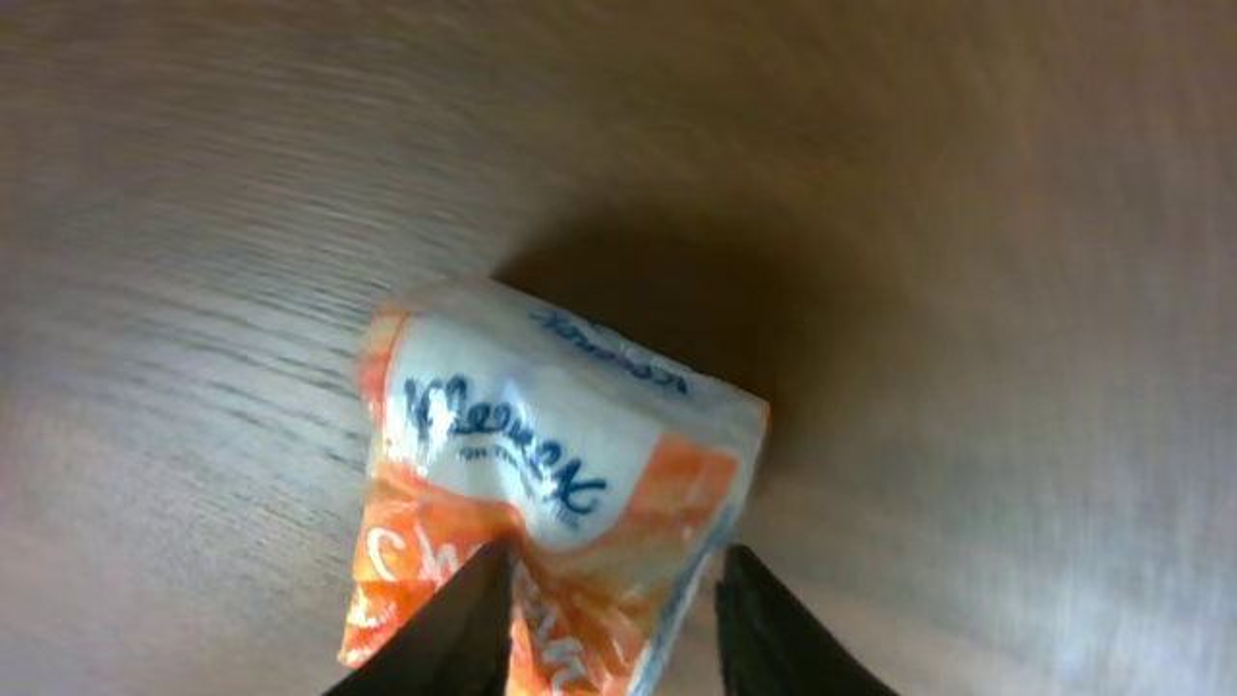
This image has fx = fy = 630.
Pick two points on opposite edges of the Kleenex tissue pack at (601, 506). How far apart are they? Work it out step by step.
Real span ≈ 5.2 cm
Edge pixels: (369, 464), (728, 530)
Span in pixels = √((728 - 369)² + (530 - 464)²) = 365 px
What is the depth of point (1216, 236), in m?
0.072
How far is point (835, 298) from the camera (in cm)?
8.8
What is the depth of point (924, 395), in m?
0.089
